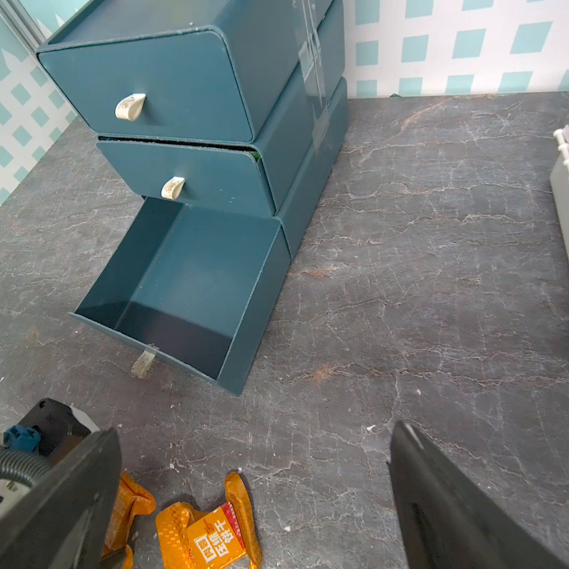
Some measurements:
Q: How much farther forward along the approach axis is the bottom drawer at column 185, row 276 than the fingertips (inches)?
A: Around 11.4 in.
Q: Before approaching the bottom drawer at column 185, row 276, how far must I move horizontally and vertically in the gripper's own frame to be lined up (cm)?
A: Left by 8.1 cm and down by 8.9 cm.
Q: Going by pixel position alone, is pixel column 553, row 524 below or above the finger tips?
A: Below.
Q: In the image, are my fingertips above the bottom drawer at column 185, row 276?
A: No.
